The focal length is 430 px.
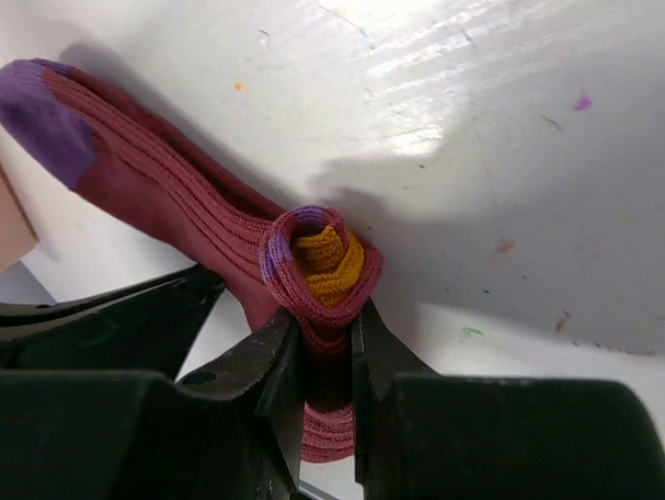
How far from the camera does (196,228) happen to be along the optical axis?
178 mm

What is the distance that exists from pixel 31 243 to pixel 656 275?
0.477 m

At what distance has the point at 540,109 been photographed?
87 mm

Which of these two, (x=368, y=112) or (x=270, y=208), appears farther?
(x=270, y=208)

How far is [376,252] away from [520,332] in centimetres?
5.0

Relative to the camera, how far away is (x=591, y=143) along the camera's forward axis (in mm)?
85

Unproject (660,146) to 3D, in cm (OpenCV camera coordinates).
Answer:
(6.2, -2.0, 7.8)

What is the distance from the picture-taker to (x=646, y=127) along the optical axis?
0.256ft

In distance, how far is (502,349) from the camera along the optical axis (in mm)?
137

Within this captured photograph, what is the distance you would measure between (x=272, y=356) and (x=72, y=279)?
424mm

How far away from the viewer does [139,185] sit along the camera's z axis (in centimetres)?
18.8

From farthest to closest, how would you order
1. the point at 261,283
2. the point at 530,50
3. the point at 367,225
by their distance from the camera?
the point at 261,283 → the point at 367,225 → the point at 530,50

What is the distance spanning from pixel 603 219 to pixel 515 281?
0.030m

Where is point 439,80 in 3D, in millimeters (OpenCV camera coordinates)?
(24, -39, 96)

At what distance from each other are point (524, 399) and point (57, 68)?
8.05 inches

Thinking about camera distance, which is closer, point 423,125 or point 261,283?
point 423,125

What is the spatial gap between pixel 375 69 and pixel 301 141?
0.122 ft

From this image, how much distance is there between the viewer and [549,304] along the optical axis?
0.115 meters

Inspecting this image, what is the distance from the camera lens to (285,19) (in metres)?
0.111

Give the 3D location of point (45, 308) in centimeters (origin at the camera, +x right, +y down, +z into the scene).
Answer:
(-13.4, 2.7, 20.4)

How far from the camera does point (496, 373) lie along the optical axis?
0.475 feet

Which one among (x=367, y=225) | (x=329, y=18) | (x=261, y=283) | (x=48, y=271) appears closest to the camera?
(x=329, y=18)

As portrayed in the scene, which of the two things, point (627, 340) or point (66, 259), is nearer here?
point (627, 340)
